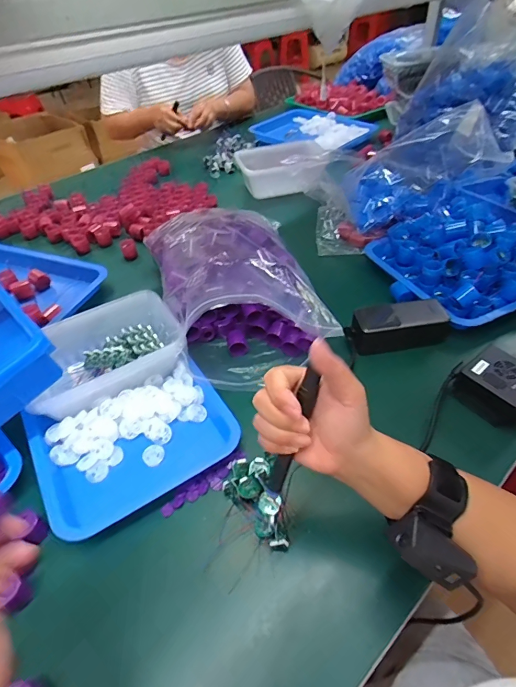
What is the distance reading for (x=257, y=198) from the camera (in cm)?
100.9

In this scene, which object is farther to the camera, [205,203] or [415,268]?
[205,203]

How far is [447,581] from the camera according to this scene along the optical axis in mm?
313

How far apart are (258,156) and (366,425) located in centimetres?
89.1

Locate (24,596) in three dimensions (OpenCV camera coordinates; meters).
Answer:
(-0.222, 0.241, 0.379)

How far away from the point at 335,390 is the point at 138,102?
4.637ft

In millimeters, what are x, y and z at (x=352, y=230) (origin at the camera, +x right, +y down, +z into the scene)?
(191, -226, 802)

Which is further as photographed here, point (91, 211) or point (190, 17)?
point (91, 211)

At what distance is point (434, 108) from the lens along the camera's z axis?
0.87 metres

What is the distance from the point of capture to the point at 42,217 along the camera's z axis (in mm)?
925

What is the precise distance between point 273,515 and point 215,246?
38.5cm

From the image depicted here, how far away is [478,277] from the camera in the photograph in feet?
2.08

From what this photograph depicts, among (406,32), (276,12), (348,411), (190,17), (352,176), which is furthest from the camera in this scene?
(406,32)

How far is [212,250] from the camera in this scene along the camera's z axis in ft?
1.99

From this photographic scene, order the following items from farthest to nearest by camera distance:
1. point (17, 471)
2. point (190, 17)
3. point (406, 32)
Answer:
point (406, 32) → point (190, 17) → point (17, 471)

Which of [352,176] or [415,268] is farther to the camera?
[352,176]

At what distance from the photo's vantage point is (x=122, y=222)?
0.90 meters

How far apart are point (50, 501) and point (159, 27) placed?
678 millimetres

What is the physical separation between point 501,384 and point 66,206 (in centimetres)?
98.0

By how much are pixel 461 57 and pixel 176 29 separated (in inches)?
23.43

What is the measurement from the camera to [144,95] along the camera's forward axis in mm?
1332

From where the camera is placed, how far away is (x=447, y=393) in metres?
0.54

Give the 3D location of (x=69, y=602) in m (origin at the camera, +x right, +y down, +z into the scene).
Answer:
(-0.222, 0.306, 0.471)
